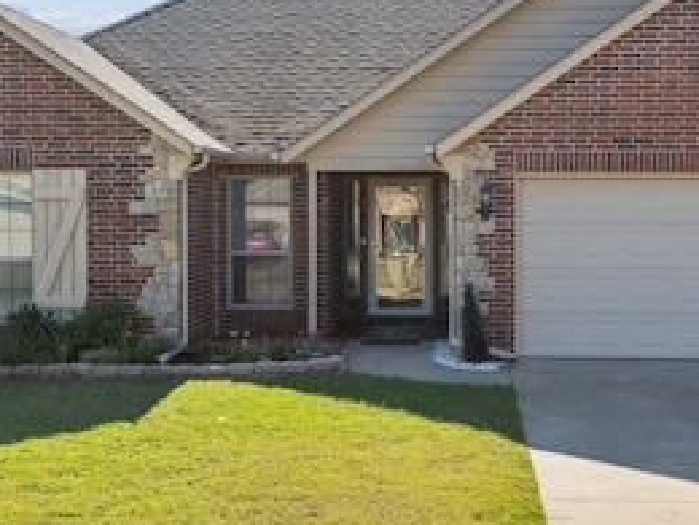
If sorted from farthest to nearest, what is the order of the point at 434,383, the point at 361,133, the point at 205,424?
the point at 361,133 > the point at 434,383 > the point at 205,424

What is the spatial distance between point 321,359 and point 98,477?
13.4ft

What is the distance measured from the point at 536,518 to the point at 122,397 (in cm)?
480

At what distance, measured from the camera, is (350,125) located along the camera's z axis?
41.5 ft

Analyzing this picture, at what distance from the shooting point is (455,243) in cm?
1142

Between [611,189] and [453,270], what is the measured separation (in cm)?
209

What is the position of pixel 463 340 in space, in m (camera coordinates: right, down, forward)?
(1.31, 0.88, 11.17)

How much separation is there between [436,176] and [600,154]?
11.1ft

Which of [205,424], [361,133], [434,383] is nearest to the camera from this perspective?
[205,424]

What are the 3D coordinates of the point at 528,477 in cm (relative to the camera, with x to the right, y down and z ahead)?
(126, 150, 692)

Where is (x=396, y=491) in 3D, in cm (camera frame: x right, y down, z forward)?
(32, 150, 659)

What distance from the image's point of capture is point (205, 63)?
579 inches

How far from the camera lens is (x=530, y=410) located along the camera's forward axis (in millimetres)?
8950

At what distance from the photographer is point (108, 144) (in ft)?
37.4

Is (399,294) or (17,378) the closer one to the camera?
(17,378)

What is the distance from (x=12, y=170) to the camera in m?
11.5

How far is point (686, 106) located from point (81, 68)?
6.88 m

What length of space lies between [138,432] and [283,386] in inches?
81.4

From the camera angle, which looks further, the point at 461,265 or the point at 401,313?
the point at 401,313

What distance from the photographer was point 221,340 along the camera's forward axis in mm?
12666

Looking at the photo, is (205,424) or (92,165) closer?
(205,424)

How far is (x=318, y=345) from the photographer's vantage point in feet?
40.4

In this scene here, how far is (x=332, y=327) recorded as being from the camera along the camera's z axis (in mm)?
13312
